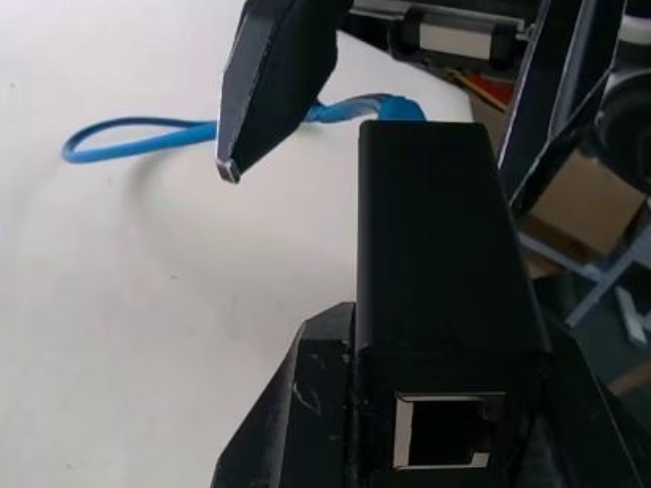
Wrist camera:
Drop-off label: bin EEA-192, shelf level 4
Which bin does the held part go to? It goes to bin EEA-192.
Say the depth of the box at pixel x=444, y=306. Roughly is fine. Reply in plain English. It's 7cm away.
Let me know the depth of the spot at x=480, y=312. Roughly is fine. Reply in plain English. It's about 7cm away.
Find the distance between the spot at x=647, y=441 and the camera. Roughly is fine. Reply in plain English. The camera is 6cm from the spot at x=647, y=441.
In this picture, how far from the camera is the spot at x=404, y=487? Roughly is fine. Reply in plain English. Approximately 7cm.
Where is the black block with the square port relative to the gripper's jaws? The black block is between the gripper's jaws.
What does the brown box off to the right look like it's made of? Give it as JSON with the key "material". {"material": "cardboard"}
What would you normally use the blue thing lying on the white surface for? It's a cable, normally used to connect devices together.
